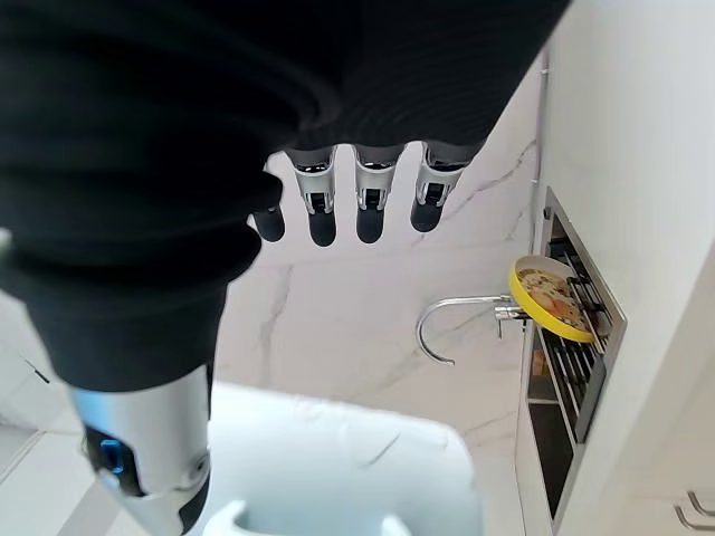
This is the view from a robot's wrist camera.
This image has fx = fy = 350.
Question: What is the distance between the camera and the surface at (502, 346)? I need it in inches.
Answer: About 41.9 inches

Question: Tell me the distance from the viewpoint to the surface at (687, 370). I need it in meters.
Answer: About 0.317 meters

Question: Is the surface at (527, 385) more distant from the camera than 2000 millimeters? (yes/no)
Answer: No

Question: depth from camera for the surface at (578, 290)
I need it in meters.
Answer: About 0.570 meters

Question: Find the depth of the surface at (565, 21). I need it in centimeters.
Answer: About 52.7 centimeters

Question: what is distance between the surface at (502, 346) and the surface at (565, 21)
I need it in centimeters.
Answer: About 80.8 centimeters

